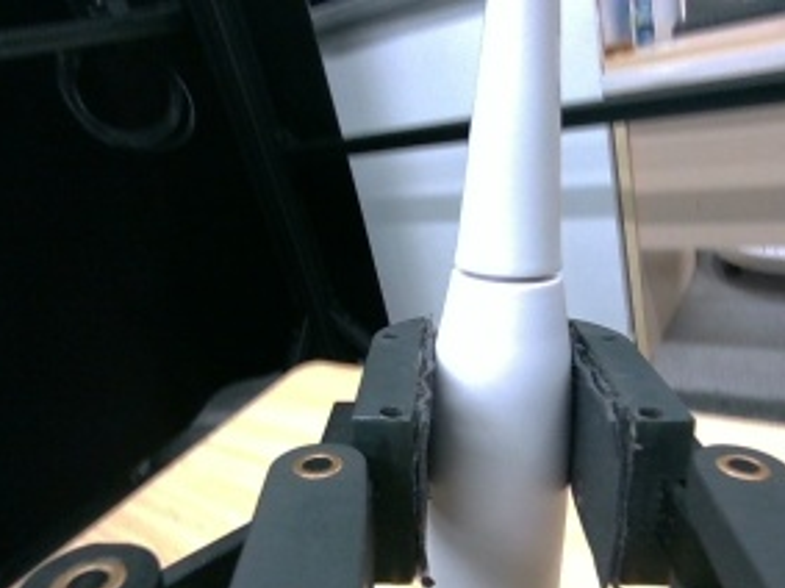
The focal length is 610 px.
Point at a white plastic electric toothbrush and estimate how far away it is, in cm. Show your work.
Pixel: (500, 392)
Edge pixels: (439, 330), (567, 336)
Span in pixels = sqrt((567 - 439)**2 + (336 - 330)**2) = 128 px
Physical span ~ 1.9 cm
Depth = focal length * physical span / span in pixels = 610 * 1.9 / 128 = 9.1 cm
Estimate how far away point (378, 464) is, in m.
0.074
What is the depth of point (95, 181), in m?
1.072
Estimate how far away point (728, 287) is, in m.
1.752
